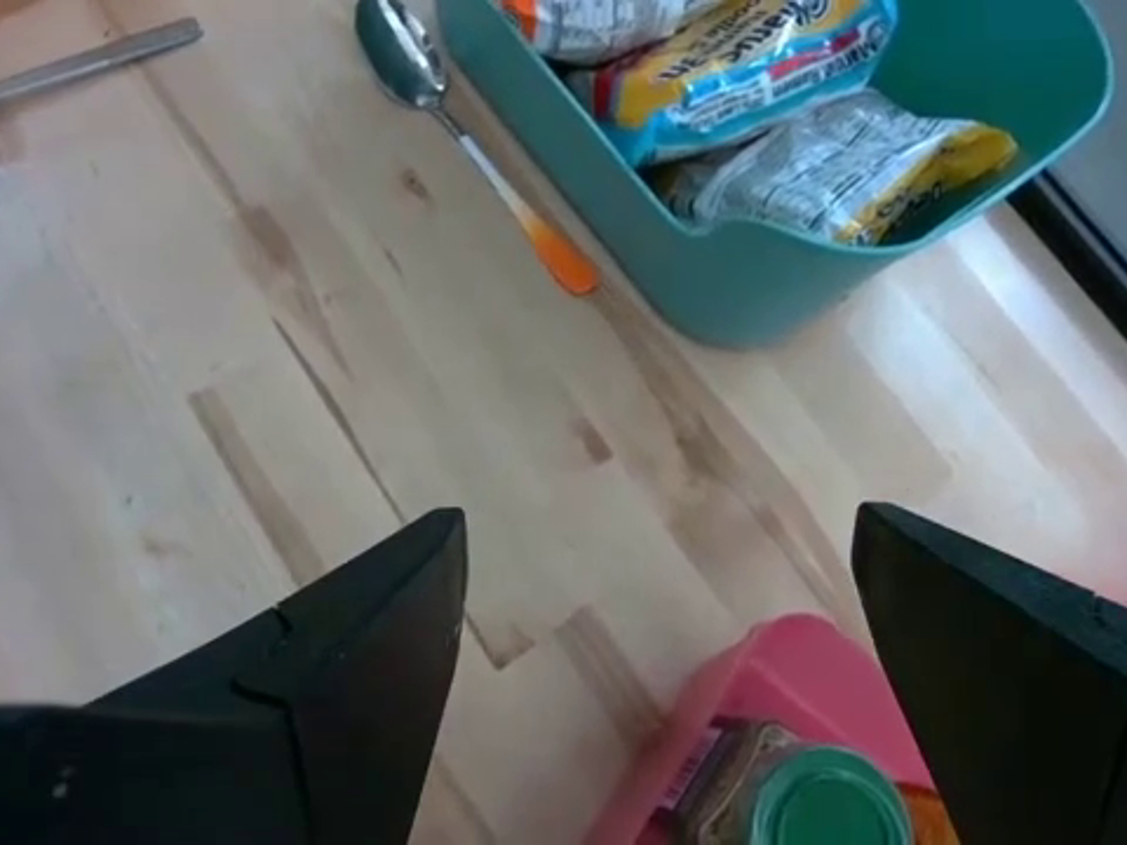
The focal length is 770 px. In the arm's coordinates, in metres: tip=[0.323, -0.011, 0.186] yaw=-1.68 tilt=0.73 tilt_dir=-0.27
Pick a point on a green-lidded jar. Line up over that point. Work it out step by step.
Green-lidded jar: pixel (768, 789)
Where the gripper would land: (562, 645)
Offset right in the image ≈ 0.043 m
Offset up in the image ≈ -0.041 m
Image right, in the arm's axes = (cos(yaw), sin(yaw)) = (cos(-1.68), sin(-1.68)) = (-0.109, -0.994)
Image up, in the arm's axes = (-sin(yaw), cos(yaw)) = (0.994, -0.109)
Move = offset right × image right + offset up × image up = 0.043 × (-0.109, -0.994) + (-0.041) × (0.994, -0.109) = (-0.045, -0.038) m
Goal = tip + move = (0.323, -0.011) + (-0.045, -0.038) = (0.278, -0.049) m
Distance to move = √((-0.045)² + (-0.038)²) = 0.059 m
Lined up before the move (within 0.02 m)? 0.059 ≥ 0.02, so no
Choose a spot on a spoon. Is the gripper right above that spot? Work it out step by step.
Spoon: pixel (409, 92)
Where the gripper would land: (562, 645)
Offset right in the image ≈ -0.077 m
Offset up in the image ≈ 0.243 m
Image right, in the arm's axes = (cos(yaw), sin(yaw)) = (cos(-1.68), sin(-1.68)) = (-0.109, -0.994)
Image up, in the arm's axes = (-sin(yaw), cos(yaw)) = (0.994, -0.109)
Move = offset right × image right + offset up × image up = -0.077 × (-0.109, -0.994) + 0.243 × (0.994, -0.109) = (0.250, 0.050) m
Goal = tip + move = (0.323, -0.011) + (0.250, 0.050) = (0.573, 0.039) m
Distance to move = √(0.250² + 0.050²) = 0.255 m
Lined up (within 0.02 m)? 0.255 ≥ 0.02, so no
